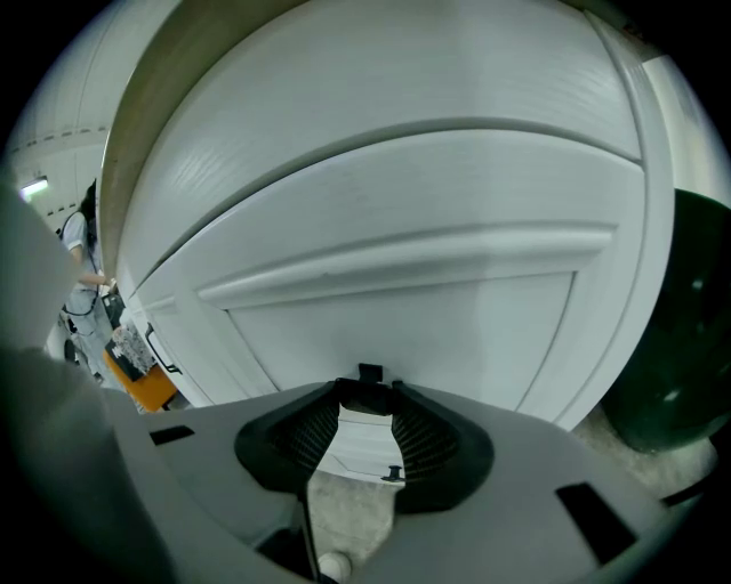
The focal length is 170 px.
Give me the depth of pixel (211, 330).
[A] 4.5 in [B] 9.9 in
[A] 4.5 in

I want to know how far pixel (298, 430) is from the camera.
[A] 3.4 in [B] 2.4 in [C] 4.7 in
[B] 2.4 in

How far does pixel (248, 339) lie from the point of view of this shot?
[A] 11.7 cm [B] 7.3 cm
[A] 11.7 cm

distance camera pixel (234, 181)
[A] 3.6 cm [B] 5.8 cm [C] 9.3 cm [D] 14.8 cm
[B] 5.8 cm

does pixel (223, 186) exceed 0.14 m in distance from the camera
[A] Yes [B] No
[B] No

